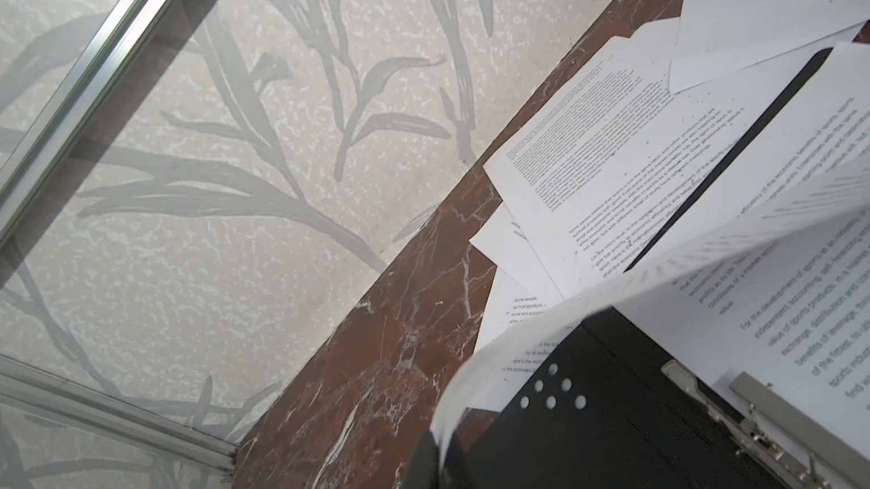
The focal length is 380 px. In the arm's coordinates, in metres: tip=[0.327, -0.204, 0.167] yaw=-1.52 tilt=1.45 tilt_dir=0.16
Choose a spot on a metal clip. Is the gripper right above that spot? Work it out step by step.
Metal clip: pixel (850, 467)
Going straight down, the gripper lands: below the picture
Error right in the picture: about 0.078 m
Error up in the picture: about 0.021 m
Picture right, in the arm's axes = (cos(yaw), sin(yaw)) = (cos(-1.52), sin(-1.52)) = (0.051, -0.999)
Picture up, in the arm's axes = (-sin(yaw), cos(yaw)) = (0.999, 0.051)
Move = error right * picture right + error up * picture up = 0.078 * (0.051, -0.999) + 0.021 * (0.999, 0.051) = (0.025, -0.077) m
New position = tip + move = (0.327, -0.204) + (0.025, -0.077) = (0.352, -0.281) m
Length of the move = sqrt(0.025^2 + (-0.077)^2) = 0.081 m
Lined up (within 0.02 m)? 0.081 >= 0.02, so no
